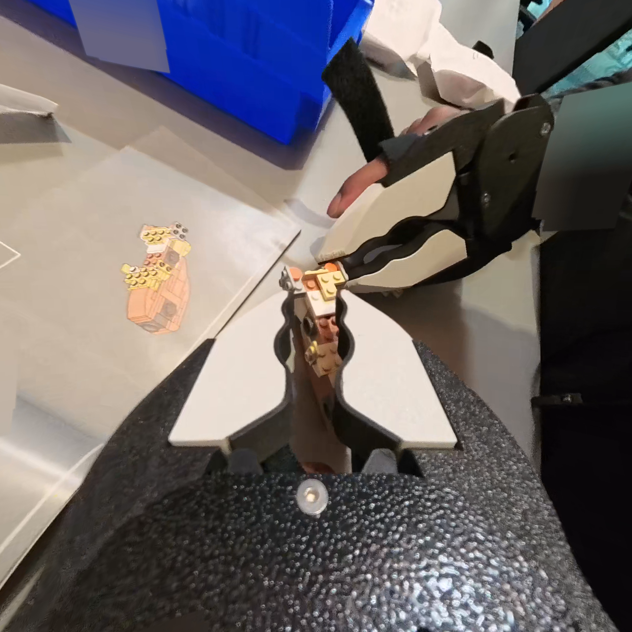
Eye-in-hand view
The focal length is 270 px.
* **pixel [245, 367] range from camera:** 82 mm
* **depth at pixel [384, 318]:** 105 mm
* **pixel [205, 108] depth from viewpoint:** 221 mm
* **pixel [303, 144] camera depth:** 248 mm
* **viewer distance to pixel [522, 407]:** 233 mm
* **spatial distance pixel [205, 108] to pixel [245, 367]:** 246 mm
